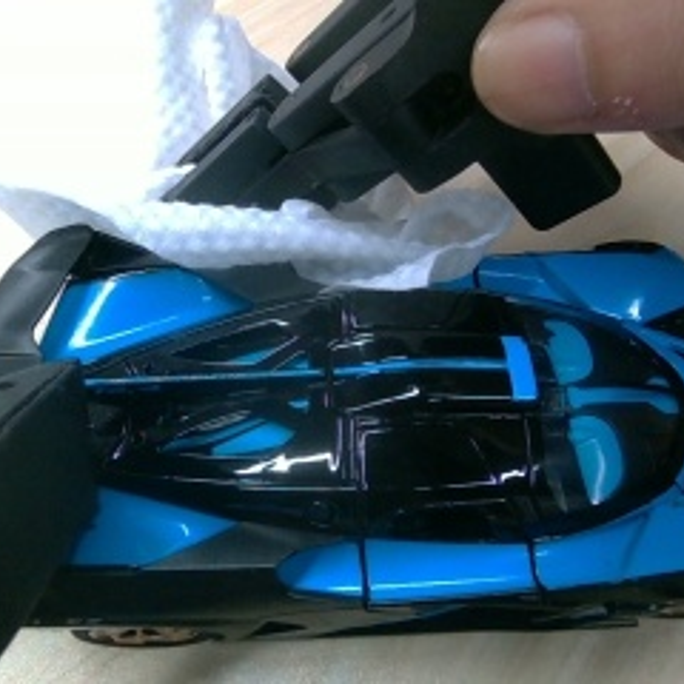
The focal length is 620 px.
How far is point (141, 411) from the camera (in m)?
0.09
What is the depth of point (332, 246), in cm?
10.8
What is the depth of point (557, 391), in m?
0.09
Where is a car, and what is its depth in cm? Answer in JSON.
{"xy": [391, 463], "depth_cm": 8.5}
